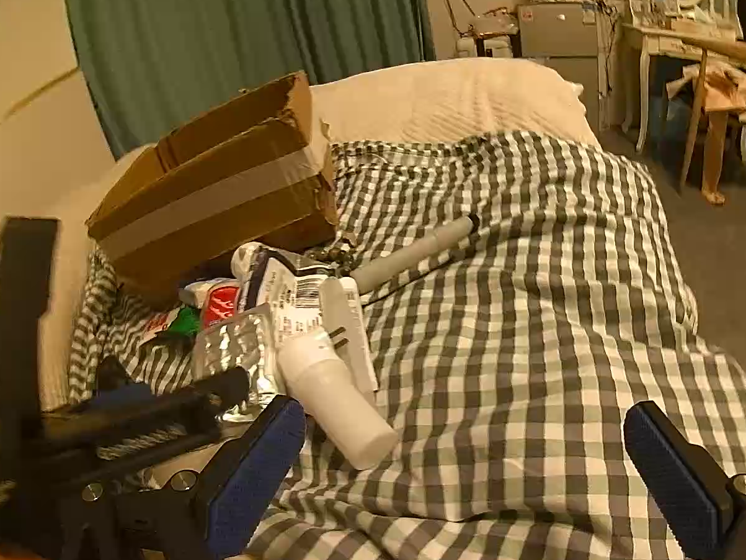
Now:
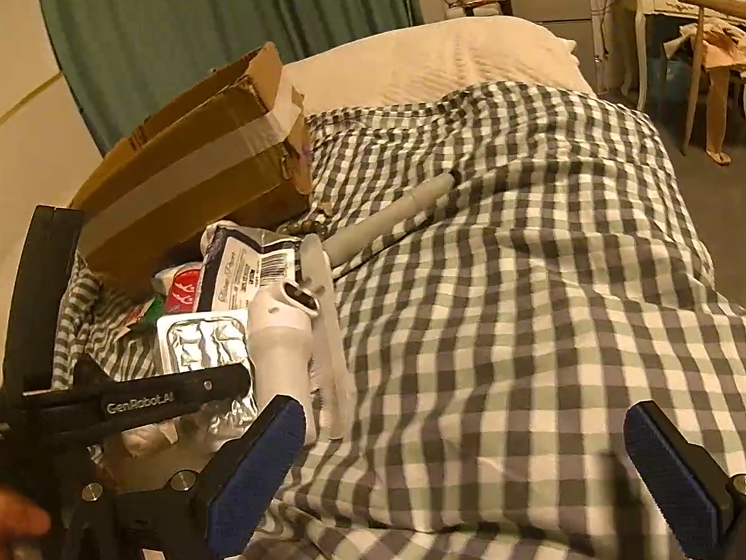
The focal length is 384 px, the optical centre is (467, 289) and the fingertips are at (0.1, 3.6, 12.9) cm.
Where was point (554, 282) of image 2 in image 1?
[561, 322]
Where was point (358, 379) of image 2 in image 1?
[391, 395]
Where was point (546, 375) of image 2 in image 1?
[555, 397]
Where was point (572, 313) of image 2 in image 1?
[576, 348]
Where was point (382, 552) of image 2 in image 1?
[421, 536]
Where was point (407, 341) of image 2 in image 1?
[438, 366]
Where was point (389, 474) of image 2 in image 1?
[426, 473]
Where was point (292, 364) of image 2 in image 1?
[329, 381]
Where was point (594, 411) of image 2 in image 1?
[593, 425]
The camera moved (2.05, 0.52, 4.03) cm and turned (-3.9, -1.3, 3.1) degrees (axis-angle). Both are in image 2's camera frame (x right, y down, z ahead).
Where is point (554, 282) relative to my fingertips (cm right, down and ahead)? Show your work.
In image 1: (561, 322)
Lens distortion: small
Corrected for the turn = (561, 322) rotated by (3.9, 1.3, -3.1) degrees = (571, 291)
Disparity in x = 571 - 554 = 17 px
Pixels from centre = 571 - 467 = 104 px
Depth = (focal length * move right - pixels from centre * move ahead) / disparity = (384 * 2.05 - 104 * 4.03) / 17 = (787.2 - 419.12) / 17 = 368.08 / 17 = 21.7 cm
Right of the camera = (x - centre x) * depth / focal length = (554 - 467) * 21.7 / 384 = 4.9 cm
Down from the camera = (y - centre y) * depth / focal length = (282 - 289) * 21.7 / 384 = -0.4 cm
From the fingertips = (right, down, depth) - fingertips = (4.9, -0.4, 21.7) - (0.1, 3.6, 12.9) = (4.8, -4.0, 8.8) cm
Between the fingers? no
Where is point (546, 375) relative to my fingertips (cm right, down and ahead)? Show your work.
In image 1: (555, 397)
Lens distortion: too large to triangulate
Estimated depth ~ 15.1 cm
Right of the camera ~ 3.2 cm
Down from the camera ~ 3.5 cm
From the fingertips = (right, down, depth) - fingertips = (3.2, 3.5, 15.1) - (0.1, 3.6, 12.9) = (3.1, -0.1, 2.2) cm
Between the fingers? no
